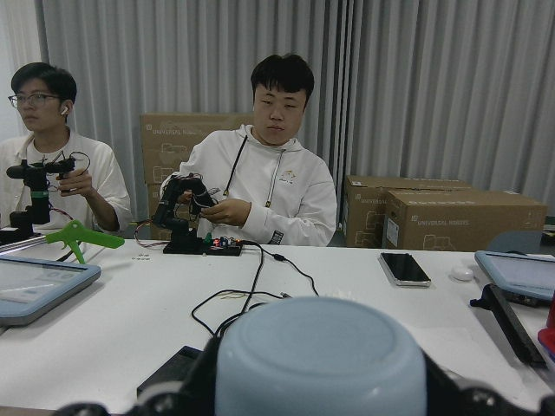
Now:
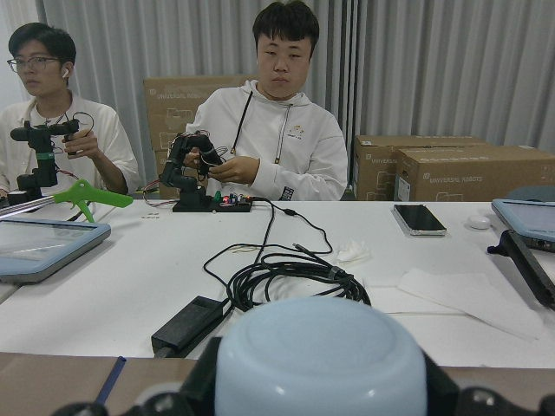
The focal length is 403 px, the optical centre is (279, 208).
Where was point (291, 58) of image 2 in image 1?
[287, 108]
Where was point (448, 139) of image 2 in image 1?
[436, 182]
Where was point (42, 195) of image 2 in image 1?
[33, 232]
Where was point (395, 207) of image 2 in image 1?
[382, 255]
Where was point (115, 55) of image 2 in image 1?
[114, 89]
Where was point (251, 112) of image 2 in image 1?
[245, 155]
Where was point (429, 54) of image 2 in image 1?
[418, 100]
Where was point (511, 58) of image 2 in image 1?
[495, 107]
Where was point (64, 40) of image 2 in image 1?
[66, 79]
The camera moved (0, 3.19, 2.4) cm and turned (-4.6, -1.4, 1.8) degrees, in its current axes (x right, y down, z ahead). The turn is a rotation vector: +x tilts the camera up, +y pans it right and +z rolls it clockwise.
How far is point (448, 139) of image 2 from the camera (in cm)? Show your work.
Match in image 1: (436, 182)
Lens distortion: small
Corrected for the turn = (436, 182) rotated by (4.6, 1.4, -1.8) degrees = (448, 144)
Parallax in y = 144 - 139 = 5 px, too small to triangulate
Depth ≈ 307.2 cm
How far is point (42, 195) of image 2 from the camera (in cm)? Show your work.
Match in image 1: (33, 232)
Lens distortion: small
Corrected for the turn = (33, 232) rotated by (4.6, 1.4, -1.8) degrees = (47, 207)
Parallax in y = 207 - 195 = 12 px
Pixels from centre = 207 - 208 = -1 px
Depth = (focal length * move down - pixels from centre * move ahead) / parallax = (403 * 3.19 - (-1) * 2.4) / 12 = (1285.57 - (-2.4)) / 12 = 1287.97 / 12 = 107.3 cm
